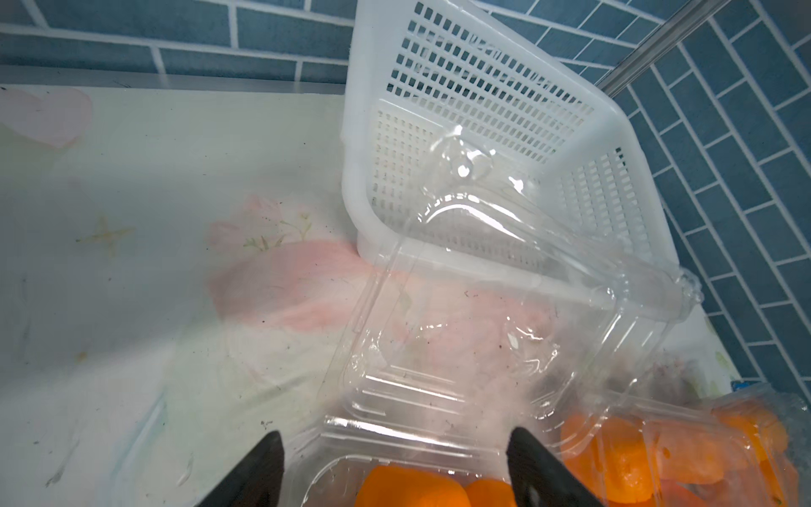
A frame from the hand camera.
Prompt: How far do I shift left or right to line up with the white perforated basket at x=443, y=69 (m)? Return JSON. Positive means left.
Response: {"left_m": -0.053}

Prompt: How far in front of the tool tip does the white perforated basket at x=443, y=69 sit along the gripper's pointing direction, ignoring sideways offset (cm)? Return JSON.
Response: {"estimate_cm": 31.2}

